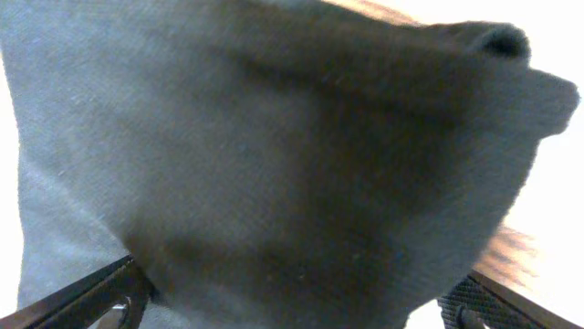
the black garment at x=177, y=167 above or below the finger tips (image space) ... above
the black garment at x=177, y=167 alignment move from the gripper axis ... 3 cm to the left, 3 cm up
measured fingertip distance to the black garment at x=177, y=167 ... 5 cm
